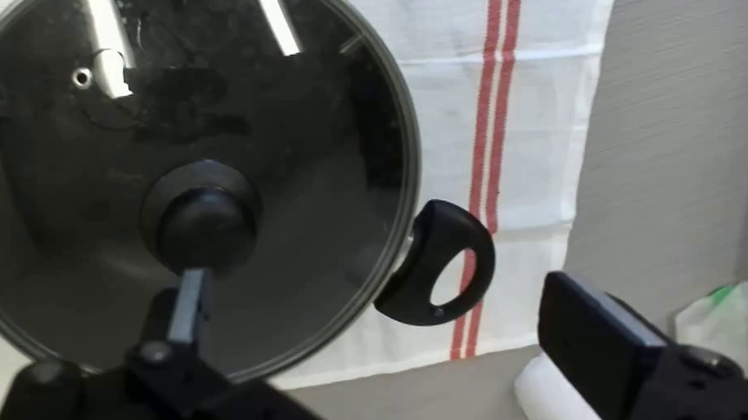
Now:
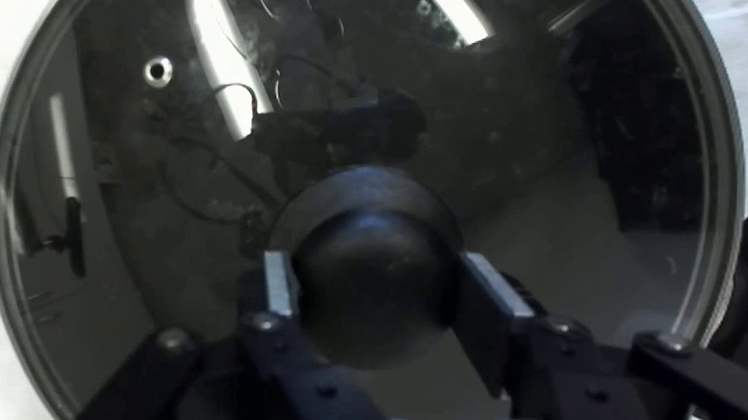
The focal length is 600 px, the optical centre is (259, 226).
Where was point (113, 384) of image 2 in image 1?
on the gripper
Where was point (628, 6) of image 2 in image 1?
[373, 76]
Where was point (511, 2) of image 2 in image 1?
[308, 62]
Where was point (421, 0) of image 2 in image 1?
[256, 53]
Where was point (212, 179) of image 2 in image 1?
[107, 147]
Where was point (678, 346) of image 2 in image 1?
on the gripper
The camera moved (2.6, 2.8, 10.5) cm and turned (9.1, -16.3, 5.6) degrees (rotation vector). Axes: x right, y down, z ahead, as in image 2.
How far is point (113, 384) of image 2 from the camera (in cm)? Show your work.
Match in image 1: it moves with the camera, so can't triangulate
Depth by eye ≈ 10.4 cm
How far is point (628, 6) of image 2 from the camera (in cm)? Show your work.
Match in image 1: (373, 76)
Lens distortion: small
Corrected for the turn = (373, 76) rotated by (-9.1, 16.3, -5.6) degrees = (547, 145)
Parallax in y = 145 - 6 = 139 px
Pixels from centre = 145 - 226 = -81 px
Depth = (focal length * move down - pixels from centre * move ahead) / parallax = (600 * 2.8 - (-81) * 10.5) / 139 = (1680 - (-850.5)) / 139 = 2530.5 / 139 = 18.2 cm
